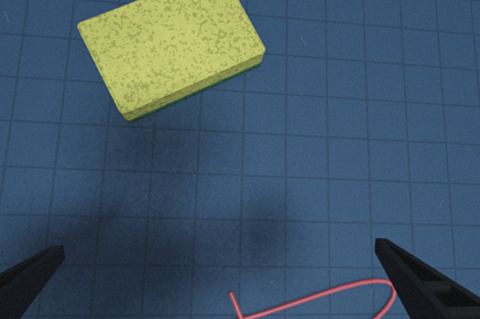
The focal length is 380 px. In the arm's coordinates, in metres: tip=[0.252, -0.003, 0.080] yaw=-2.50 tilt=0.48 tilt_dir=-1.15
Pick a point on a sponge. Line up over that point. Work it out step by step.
Sponge: at (170, 48)
Going straight down, the gripper lands at: (214, 242)
Offset right in the image ≈ -0.028 m
Offset up in the image ≈ 0.123 m
Image right, in the arm's axes = (cos(yaw), sin(yaw)) = (cos(-2.50), sin(-2.50)) = (-0.801, -0.598)
Image up, in the arm's axes = (-sin(yaw), cos(yaw)) = (0.598, -0.801)
Move = offset right * image right + offset up * image up = -0.028 * (-0.801, -0.598) + 0.123 * (0.598, -0.801) = (0.096, -0.082) m
Goal = tip + move = (0.252, -0.003) + (0.096, -0.082) = (0.348, -0.085) m
Distance to move = sqrt(0.096^2 + (-0.082)^2) = 0.126 m
Lined up before the move (within 0.02 m)? 0.126 >= 0.02, so no
